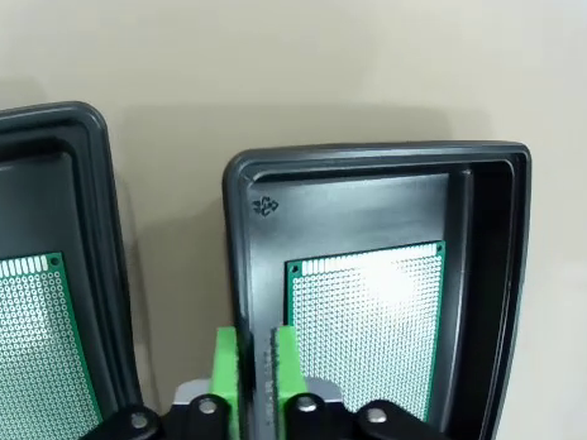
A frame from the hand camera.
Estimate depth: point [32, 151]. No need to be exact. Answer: Around 129 mm
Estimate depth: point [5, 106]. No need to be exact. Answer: Around 133 mm
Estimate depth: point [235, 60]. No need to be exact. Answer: Around 162 mm
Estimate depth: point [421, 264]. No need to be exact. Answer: Around 183 mm
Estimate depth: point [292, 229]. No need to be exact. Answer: Around 160 mm
